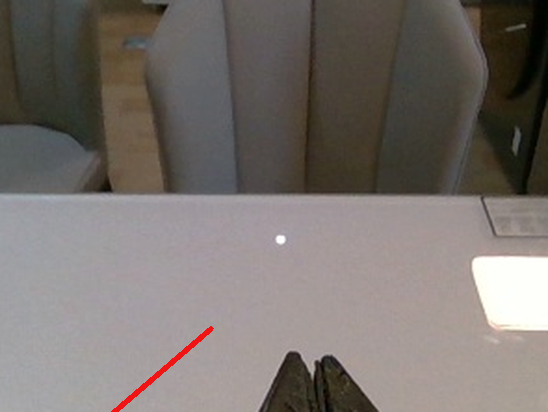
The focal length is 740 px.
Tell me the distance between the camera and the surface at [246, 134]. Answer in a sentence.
It's 1.066 m away.

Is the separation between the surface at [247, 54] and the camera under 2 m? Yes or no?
yes

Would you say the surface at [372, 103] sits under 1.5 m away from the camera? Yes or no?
yes

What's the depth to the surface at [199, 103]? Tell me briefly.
Roughly 1.010 m.

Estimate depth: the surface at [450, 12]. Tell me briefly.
0.998 m or so.

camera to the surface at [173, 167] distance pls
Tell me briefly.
Looks like 1.023 m.

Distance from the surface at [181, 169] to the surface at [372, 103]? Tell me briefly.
About 0.284 m apart.

